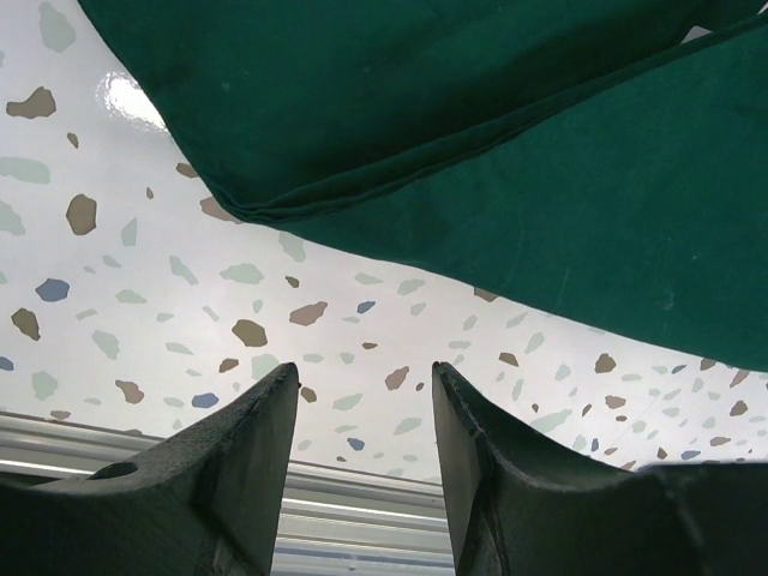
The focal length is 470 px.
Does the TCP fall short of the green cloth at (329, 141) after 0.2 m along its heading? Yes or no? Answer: No.
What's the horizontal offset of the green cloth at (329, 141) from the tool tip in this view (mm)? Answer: Left 19 mm.
